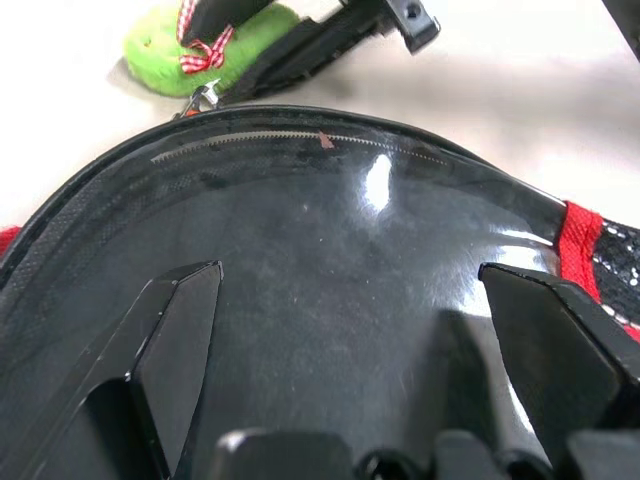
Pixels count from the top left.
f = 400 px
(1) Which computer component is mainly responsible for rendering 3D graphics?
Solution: The graphics processing unit (GPU)
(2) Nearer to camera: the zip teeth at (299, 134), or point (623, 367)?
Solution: For the zip teeth at (299, 134) versus point (623, 367), closer to the camera is point (623, 367).
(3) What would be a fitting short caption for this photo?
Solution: Gripper over a shiny black pouch
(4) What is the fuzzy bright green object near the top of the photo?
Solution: A plush toy or charm
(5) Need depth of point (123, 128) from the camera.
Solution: Point (123, 128) lies at roughly 153mm from the camera.
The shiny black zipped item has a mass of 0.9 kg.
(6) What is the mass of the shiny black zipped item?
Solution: The shiny black zipped item has a mass of 0.9 kg.
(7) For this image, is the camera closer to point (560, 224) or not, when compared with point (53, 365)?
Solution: no
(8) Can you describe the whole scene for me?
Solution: A shiny black item with a curved edge and a zip lies on a pale surface, with dark gripper fingers reaching in from the bottom. A fuzzy green plush item with a red and white checked bow sits at the top, partly behind a black mechanical part. Red fabric shows at the left and right edges, with a speckled black strip on the right.
